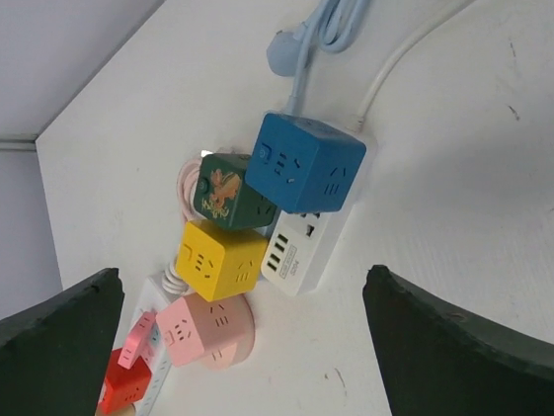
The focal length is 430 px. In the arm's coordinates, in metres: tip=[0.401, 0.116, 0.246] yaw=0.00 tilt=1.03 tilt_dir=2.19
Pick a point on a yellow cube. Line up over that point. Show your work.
Yellow cube: pixel (220, 254)
Going straight down, the gripper lands at: (461, 222)
Error right in the picture ≈ -0.171 m
Error up in the picture ≈ -0.034 m
Picture right, in the arm's axes = (cos(yaw), sin(yaw)) = (cos(0.00), sin(0.00)) = (1.000, 0.000)
Picture up, in the arm's axes = (-sin(yaw), cos(yaw)) = (0.000, 1.000)
Move = error right × picture right + error up × picture up = -0.171 × (1.000, 0.000) + (-0.034) × (0.000, 1.000) = (-0.171, -0.034) m
New position = tip + move = (0.401, 0.116) + (-0.171, -0.034) = (0.230, 0.082) m
Distance to move = √((-0.171)² + (-0.034)²) = 0.174 m
Already lined up (within 0.02 m)? 0.174 ≥ 0.02, so no
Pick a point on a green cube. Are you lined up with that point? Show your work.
Green cube: pixel (229, 203)
Going straight down, the gripper lands at: (461, 222)
Error right in the picture ≈ -0.158 m
Error up in the picture ≈ 0.012 m
Picture right, in the arm's axes = (cos(yaw), sin(yaw)) = (cos(0.00), sin(0.00)) = (1.000, 0.000)
Picture up, in the arm's axes = (-sin(yaw), cos(yaw)) = (0.000, 1.000)
Move = error right × picture right + error up × picture up = -0.158 × (1.000, 0.000) + 0.012 × (0.000, 1.000) = (-0.158, 0.012) m
New position = tip + move = (0.401, 0.116) + (-0.158, 0.012) = (0.243, 0.128) m
Distance to move = √((-0.158)² + 0.012²) = 0.158 m
Lined up (within 0.02 m)? 0.158 ≥ 0.02, so no
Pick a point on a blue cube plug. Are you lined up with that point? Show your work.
Blue cube plug: pixel (308, 155)
Going straight down, the gripper lands at: (461, 222)
Error right in the picture ≈ -0.073 m
Error up in the picture ≈ 0.049 m
Picture right, in the arm's axes = (cos(yaw), sin(yaw)) = (cos(0.00), sin(0.00)) = (1.000, 0.000)
Picture up, in the arm's axes = (-sin(yaw), cos(yaw)) = (0.000, 1.000)
Move = error right × picture right + error up × picture up = -0.073 × (1.000, 0.000) + 0.049 × (0.000, 1.000) = (-0.073, 0.049) m
New position = tip + move = (0.401, 0.116) + (-0.073, 0.049) = (0.328, 0.165) m
Distance to move = √((-0.073)² + 0.049²) = 0.088 m
Lined up (within 0.02 m)? 0.088 ≥ 0.02, so no
